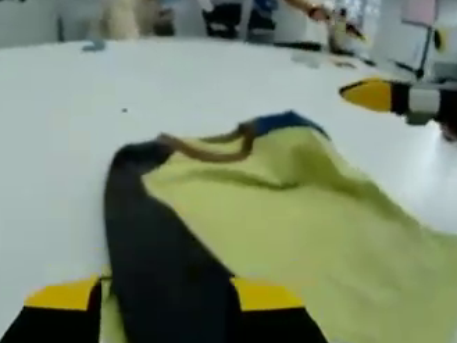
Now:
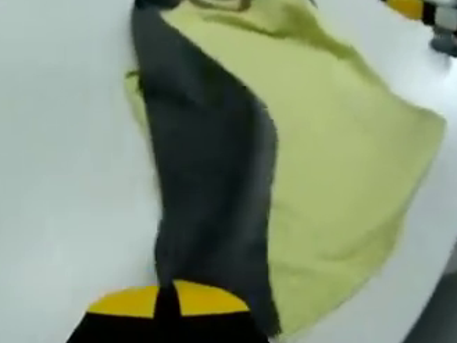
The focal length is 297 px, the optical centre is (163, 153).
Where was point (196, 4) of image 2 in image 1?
[186, 155]
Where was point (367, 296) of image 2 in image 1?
out of view
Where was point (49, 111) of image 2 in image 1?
out of view
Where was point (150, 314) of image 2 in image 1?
on the gripper
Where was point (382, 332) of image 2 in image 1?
out of view
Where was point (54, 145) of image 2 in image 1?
out of view
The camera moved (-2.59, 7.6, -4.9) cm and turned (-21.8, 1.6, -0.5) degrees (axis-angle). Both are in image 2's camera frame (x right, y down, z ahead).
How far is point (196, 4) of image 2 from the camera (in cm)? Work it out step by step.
Match in image 1: (186, 155)
Lens distortion: too large to triangulate
Depth by eye ≈ 37.7 cm
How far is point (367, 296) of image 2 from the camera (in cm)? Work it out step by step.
Match in image 1: out of view, so can't triangulate
Depth by eye ≈ 16.6 cm
